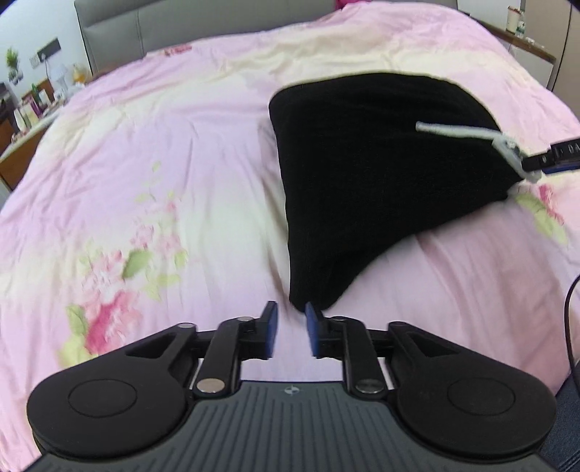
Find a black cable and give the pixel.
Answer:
(567,319)

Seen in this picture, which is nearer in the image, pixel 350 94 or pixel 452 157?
pixel 452 157

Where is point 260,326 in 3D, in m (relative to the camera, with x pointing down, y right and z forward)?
(0.034, -0.012, 0.106)

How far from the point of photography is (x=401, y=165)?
26.2 cm

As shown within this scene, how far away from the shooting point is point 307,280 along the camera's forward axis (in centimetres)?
20.9

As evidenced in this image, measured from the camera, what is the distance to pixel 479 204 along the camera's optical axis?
244 mm

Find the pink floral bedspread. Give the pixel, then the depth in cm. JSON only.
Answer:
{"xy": [153, 163], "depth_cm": 36.2}

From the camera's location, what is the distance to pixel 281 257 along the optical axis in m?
0.246

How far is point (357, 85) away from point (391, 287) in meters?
0.268

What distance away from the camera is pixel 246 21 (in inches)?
31.46

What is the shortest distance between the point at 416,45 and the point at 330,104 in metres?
0.557

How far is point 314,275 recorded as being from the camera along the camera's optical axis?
21.0 centimetres

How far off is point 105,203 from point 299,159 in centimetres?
28.0

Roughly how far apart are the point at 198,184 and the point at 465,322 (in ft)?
1.077

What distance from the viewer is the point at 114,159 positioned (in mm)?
380

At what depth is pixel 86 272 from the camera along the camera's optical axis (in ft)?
0.820

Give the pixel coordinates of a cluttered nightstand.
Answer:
[33, 105]

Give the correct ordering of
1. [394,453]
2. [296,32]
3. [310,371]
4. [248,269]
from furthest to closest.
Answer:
[296,32] → [248,269] → [310,371] → [394,453]

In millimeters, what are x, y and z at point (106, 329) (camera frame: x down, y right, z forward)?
(85, -180, 210)

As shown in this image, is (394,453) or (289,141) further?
(289,141)
